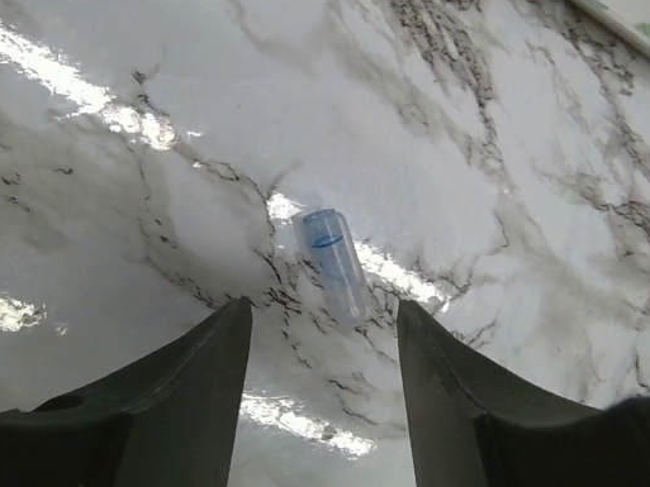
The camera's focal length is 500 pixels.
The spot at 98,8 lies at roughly 14 centimetres from the camera.
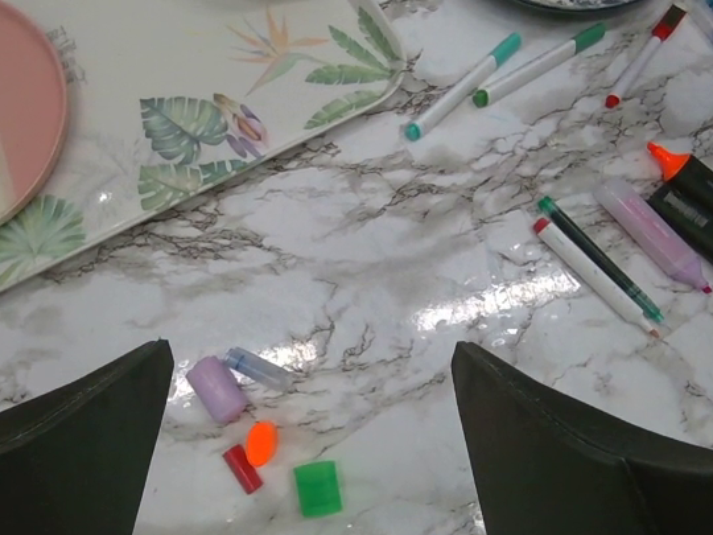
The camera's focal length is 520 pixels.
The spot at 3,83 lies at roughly 37 centimetres from the camera.
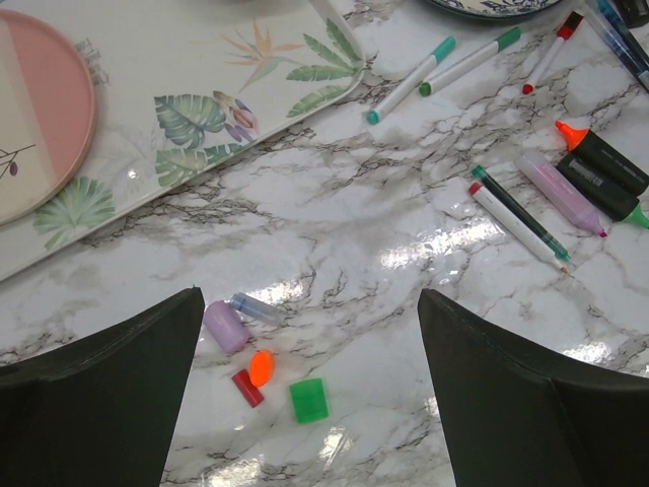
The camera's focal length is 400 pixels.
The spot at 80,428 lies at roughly 8 centimetres from the camera.
